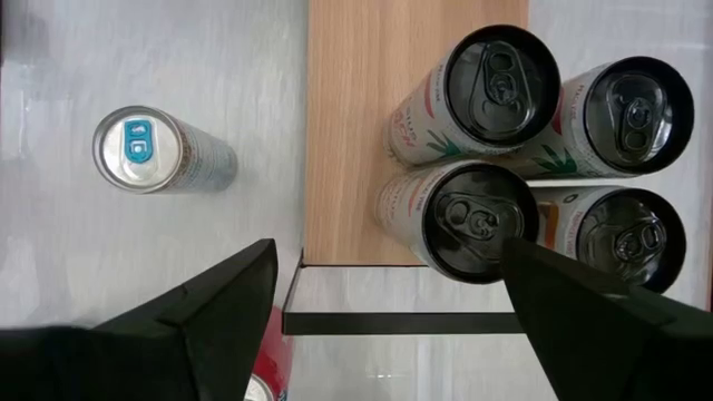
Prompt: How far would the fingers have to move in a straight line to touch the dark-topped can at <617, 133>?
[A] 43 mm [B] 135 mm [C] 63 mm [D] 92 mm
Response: B

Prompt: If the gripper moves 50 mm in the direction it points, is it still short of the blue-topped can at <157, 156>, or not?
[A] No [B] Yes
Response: B

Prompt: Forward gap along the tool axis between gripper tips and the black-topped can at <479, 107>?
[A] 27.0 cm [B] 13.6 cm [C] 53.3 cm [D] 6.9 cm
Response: D

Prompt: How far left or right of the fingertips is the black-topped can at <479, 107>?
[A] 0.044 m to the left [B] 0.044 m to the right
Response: B

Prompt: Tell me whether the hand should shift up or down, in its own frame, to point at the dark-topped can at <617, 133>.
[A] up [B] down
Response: A

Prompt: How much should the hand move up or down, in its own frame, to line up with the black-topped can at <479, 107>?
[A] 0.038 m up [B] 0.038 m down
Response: A

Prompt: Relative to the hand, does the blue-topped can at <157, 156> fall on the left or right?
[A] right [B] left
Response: B

